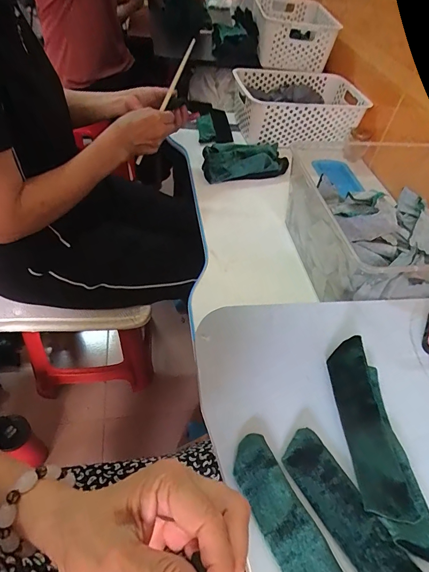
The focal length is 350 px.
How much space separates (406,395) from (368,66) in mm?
830

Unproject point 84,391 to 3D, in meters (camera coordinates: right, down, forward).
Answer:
(-0.386, 0.314, 1.052)

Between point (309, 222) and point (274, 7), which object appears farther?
point (274, 7)

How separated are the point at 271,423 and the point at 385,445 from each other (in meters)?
0.108

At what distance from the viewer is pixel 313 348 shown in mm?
412

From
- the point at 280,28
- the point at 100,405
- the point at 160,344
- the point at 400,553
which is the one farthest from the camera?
the point at 160,344

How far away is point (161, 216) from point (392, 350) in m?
0.526

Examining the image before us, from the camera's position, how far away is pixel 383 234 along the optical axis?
0.530 meters

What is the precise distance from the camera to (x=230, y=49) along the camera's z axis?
94.3 cm

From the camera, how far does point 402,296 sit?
48.5cm

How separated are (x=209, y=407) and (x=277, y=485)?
9.3cm

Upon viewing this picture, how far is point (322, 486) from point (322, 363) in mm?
126

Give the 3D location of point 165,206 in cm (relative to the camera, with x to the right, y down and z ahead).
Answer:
(-12.0, -19.4, 86.7)

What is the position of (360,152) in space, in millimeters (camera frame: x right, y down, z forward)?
(337, -307, 816)

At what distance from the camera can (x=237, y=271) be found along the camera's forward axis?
0.600 metres

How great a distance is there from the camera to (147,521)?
202 mm

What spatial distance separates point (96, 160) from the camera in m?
0.577

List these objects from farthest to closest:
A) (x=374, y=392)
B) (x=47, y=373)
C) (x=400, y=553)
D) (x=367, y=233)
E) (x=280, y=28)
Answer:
(x=47, y=373) > (x=280, y=28) > (x=367, y=233) > (x=374, y=392) > (x=400, y=553)

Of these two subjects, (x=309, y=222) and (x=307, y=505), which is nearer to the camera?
(x=307, y=505)

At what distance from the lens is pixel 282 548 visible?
0.946 feet

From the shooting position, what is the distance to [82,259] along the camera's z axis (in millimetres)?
649

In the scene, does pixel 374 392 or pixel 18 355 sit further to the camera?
pixel 18 355

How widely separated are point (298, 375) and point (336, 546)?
15.4 centimetres
